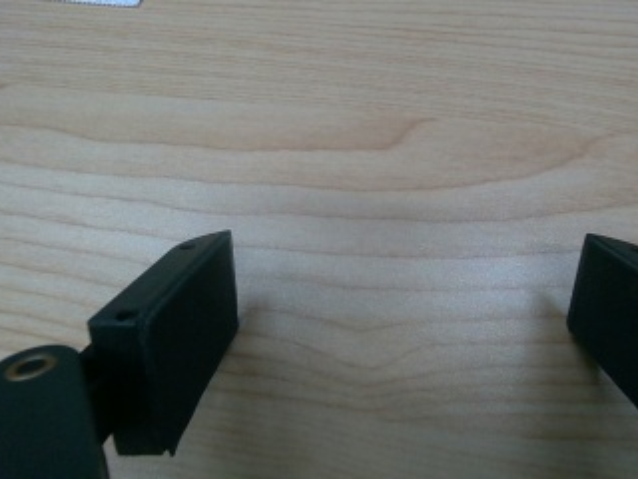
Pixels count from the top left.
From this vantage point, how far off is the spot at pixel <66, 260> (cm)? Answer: 11.6 cm.
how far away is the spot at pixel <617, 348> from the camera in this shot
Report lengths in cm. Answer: 7.2 cm.
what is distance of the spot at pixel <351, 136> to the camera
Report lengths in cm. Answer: 12.6 cm.
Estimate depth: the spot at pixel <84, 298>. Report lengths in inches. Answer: 4.3 in.
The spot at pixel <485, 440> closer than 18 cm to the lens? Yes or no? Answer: Yes.
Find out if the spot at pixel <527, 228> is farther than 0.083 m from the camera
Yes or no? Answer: Yes.
